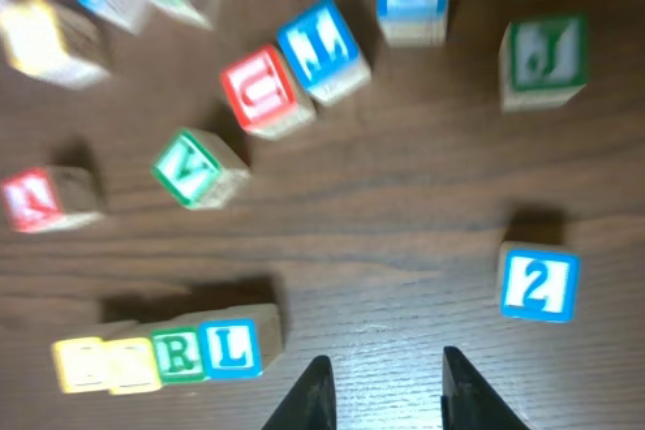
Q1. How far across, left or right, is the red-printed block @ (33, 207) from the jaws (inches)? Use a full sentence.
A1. To be in line with the red-printed block @ (33, 207), the fingertips should slide 7.3 inches left.

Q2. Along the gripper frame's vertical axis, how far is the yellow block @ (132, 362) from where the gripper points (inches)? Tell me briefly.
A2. It's 3.4 inches down.

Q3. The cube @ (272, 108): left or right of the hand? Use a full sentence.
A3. The side of the gripper that the cube @ (272, 108) is on is the left.

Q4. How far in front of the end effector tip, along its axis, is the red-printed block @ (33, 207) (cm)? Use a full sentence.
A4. Only counting the approach direction, the red-printed block @ (33, 207) is forward of the fingertip plane by 13.9 centimetres.

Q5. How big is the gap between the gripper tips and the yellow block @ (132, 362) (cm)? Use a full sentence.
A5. Measured at the fingertips, my distance to the yellow block @ (132, 362) is 18.7 centimetres.

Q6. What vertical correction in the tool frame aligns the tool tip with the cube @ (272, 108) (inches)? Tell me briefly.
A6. Move 1.6 inches up.

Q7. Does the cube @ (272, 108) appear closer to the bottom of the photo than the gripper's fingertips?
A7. No.

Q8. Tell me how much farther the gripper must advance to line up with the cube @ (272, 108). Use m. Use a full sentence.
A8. The along-axis distance from the fingertips to the cube @ (272, 108) works out to 0.131 metres.

